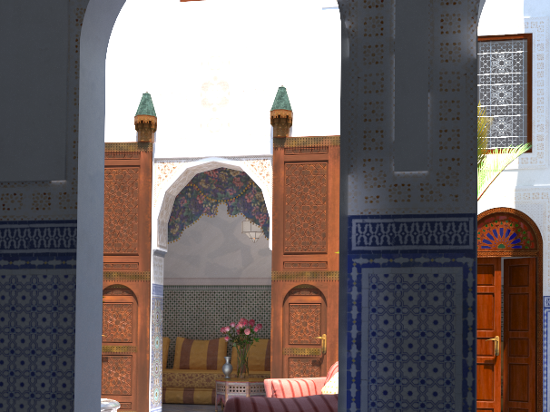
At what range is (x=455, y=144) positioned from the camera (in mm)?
1954

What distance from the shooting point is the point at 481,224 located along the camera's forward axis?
6454 mm

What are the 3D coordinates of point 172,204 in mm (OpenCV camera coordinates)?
(-921, -3, 7305)

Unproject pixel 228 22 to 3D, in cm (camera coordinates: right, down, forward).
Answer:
(-40, -157, 717)

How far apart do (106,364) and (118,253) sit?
0.97m

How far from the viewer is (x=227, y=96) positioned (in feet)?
23.2

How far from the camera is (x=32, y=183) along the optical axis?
86.2 inches

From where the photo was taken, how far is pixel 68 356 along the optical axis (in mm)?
2095

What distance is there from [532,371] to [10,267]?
5.02m

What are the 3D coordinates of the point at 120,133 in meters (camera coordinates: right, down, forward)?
(-1.36, -0.62, 7.25)

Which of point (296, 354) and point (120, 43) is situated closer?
point (296, 354)

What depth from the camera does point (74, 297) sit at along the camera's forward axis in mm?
2115

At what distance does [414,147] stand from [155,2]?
5.79 metres

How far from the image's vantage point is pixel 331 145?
674 cm

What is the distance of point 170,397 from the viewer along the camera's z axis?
27.7ft

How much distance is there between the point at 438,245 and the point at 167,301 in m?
7.67

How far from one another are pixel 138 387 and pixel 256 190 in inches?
79.4

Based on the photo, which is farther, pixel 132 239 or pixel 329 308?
pixel 132 239

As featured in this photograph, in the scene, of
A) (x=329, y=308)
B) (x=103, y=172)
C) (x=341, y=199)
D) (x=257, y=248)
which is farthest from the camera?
(x=257, y=248)

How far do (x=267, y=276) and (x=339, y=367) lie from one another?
732cm

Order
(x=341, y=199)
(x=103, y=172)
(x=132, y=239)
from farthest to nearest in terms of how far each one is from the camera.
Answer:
(x=132, y=239)
(x=103, y=172)
(x=341, y=199)

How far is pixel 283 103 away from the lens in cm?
684

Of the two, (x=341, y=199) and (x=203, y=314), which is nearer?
(x=341, y=199)
